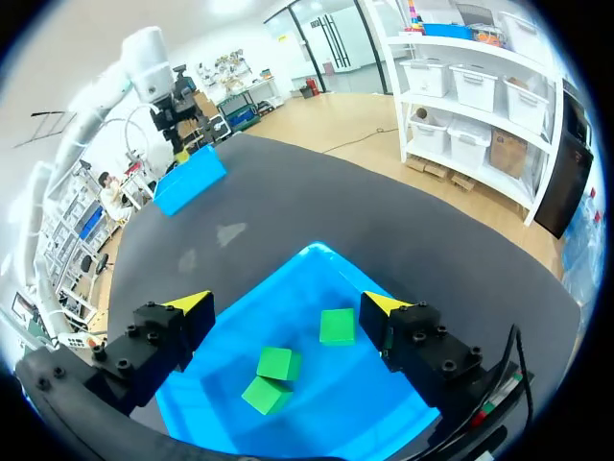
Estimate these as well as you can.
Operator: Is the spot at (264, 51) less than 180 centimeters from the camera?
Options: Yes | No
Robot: No
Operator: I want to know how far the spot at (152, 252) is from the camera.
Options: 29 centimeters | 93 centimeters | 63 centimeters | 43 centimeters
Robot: 43 centimeters
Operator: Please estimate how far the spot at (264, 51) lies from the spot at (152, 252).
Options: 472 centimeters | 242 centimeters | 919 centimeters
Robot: 472 centimeters
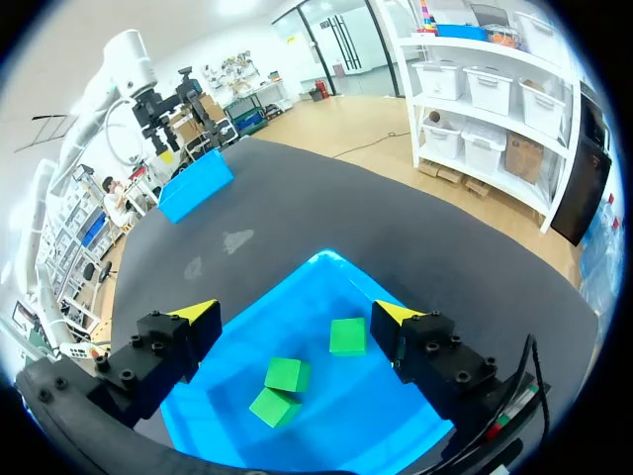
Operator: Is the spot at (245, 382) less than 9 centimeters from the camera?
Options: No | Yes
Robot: No
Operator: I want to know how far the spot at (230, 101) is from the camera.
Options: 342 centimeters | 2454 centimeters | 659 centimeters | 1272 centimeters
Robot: 342 centimeters
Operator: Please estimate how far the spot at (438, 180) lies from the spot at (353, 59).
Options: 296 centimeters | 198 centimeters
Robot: 296 centimeters
